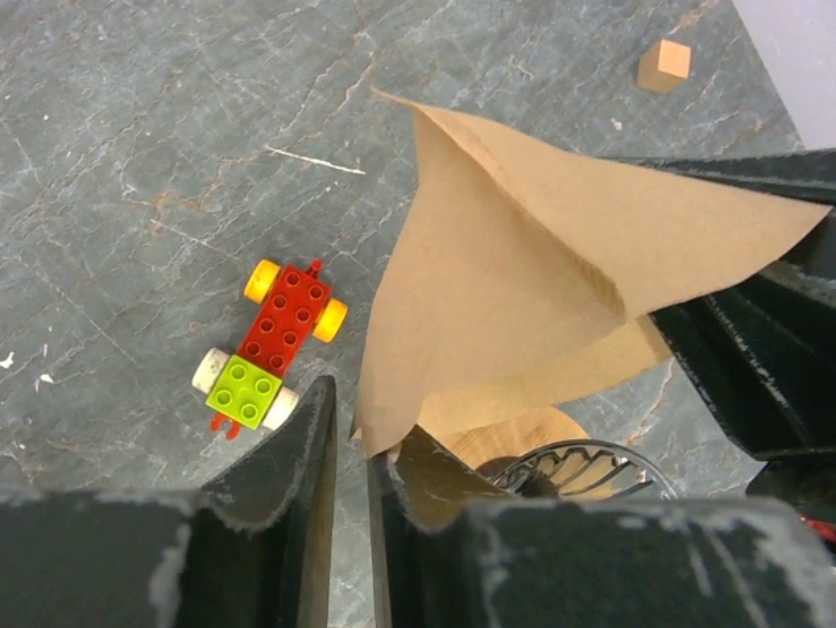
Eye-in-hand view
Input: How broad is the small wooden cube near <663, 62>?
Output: It measures about 3.4 centimetres.
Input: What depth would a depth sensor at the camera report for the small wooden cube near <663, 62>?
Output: About 41.3 centimetres from the camera.
